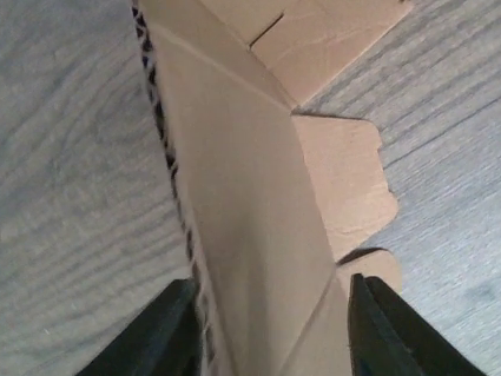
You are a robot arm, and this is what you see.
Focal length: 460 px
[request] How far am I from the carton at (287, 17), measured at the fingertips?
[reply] 213 millimeters
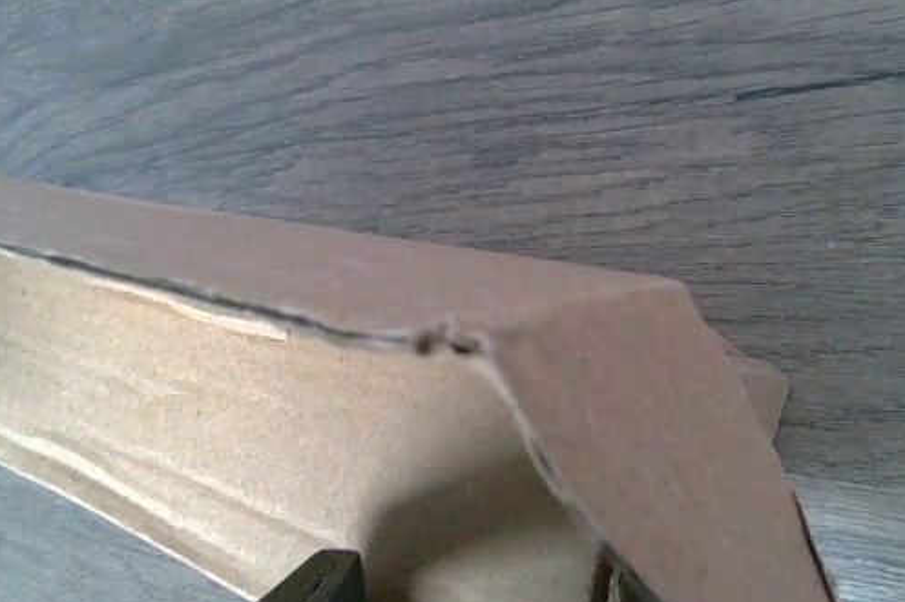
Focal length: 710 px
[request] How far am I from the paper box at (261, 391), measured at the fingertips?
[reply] 47 millimeters
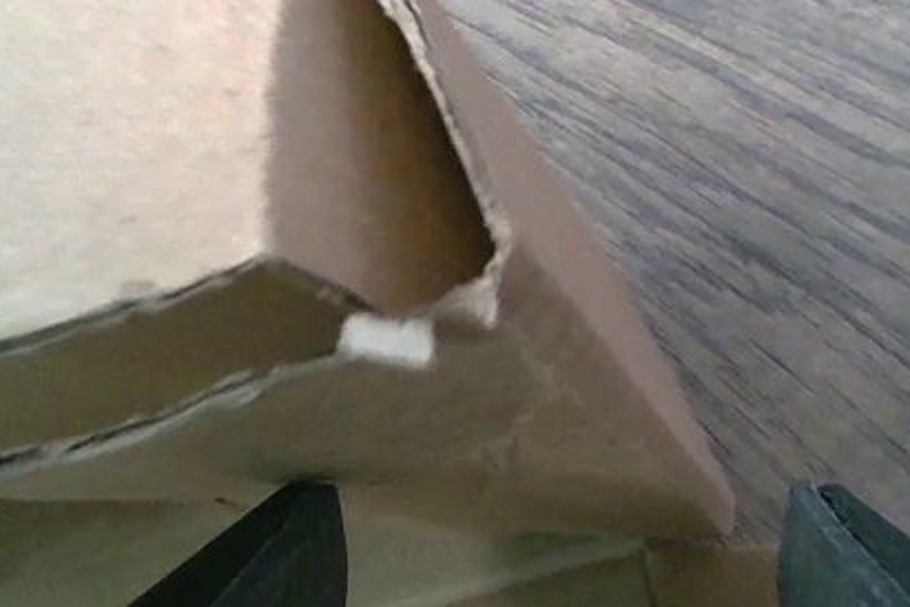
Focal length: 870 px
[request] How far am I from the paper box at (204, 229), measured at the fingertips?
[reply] 58 millimeters
